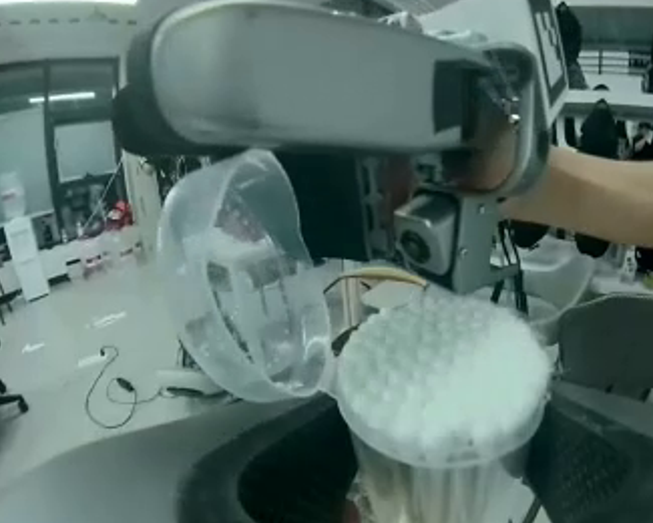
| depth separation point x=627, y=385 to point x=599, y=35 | 20.8 cm |
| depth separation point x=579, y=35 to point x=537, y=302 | 44.9 cm |
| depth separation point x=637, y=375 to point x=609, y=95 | 12.0 cm |
